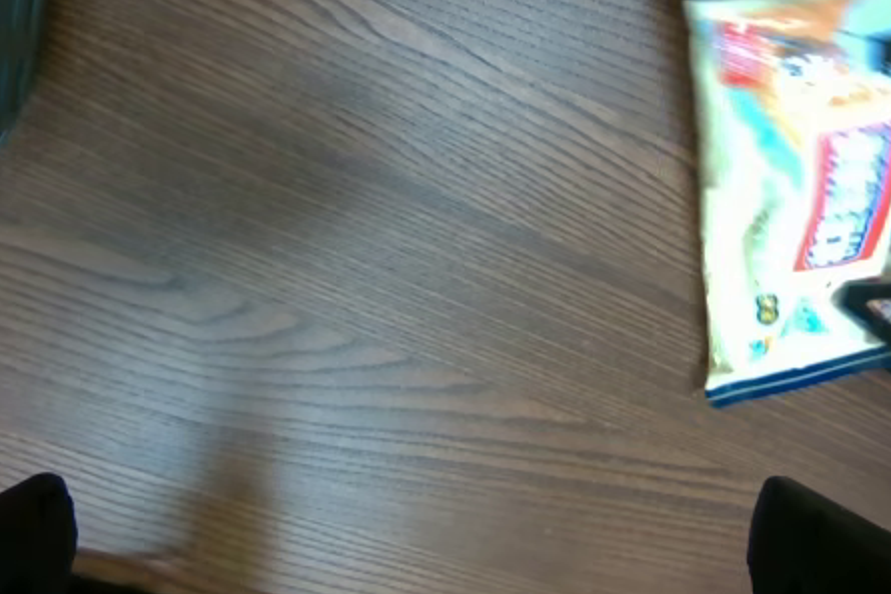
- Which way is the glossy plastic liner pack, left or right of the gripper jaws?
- Right
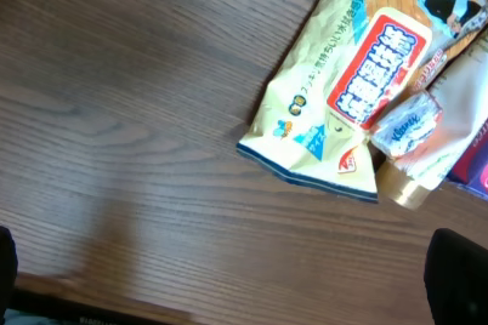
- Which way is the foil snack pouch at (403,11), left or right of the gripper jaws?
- Right
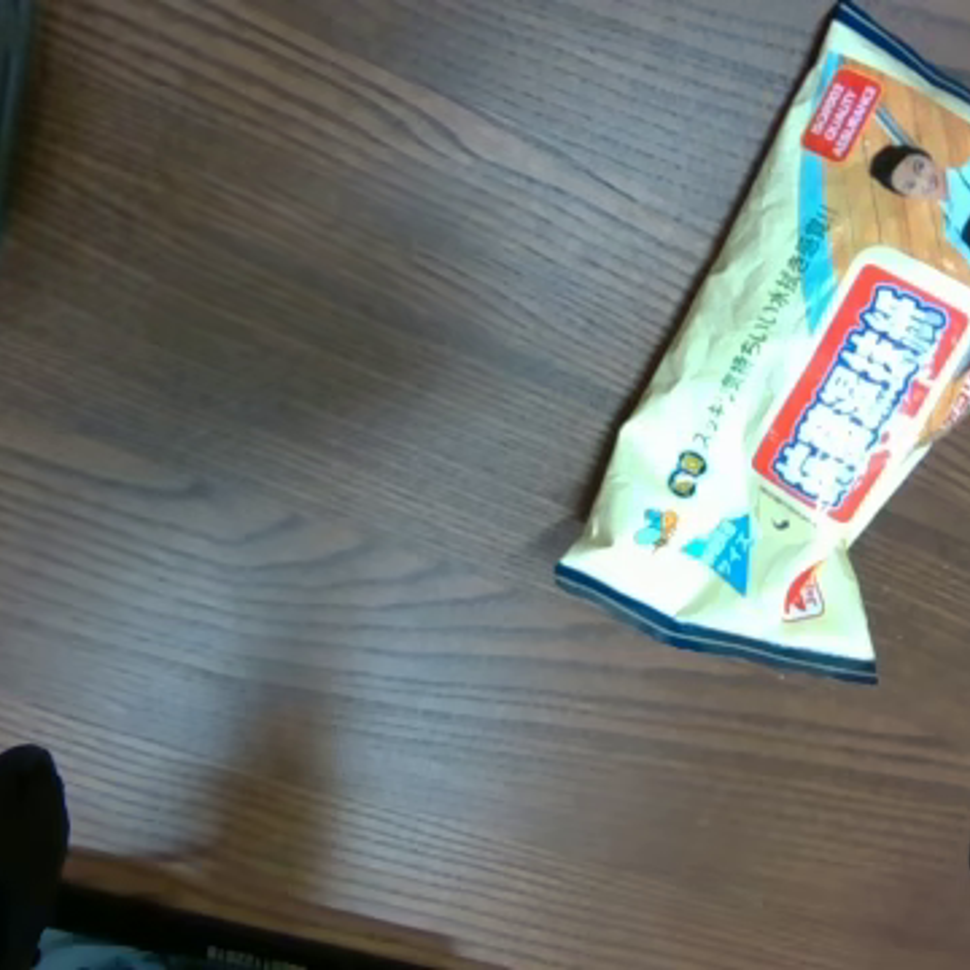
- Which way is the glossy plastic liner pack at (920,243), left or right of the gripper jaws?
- Right
